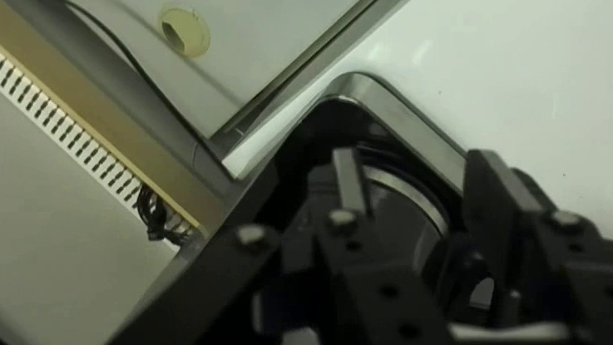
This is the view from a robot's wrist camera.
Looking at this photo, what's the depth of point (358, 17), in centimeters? 66.3 centimeters
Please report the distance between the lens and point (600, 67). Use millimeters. 431 millimeters
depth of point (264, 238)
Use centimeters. 12.0 centimeters
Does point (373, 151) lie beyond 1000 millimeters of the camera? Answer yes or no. no
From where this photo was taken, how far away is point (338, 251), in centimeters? 11.9 centimeters
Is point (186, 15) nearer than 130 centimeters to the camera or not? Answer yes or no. yes
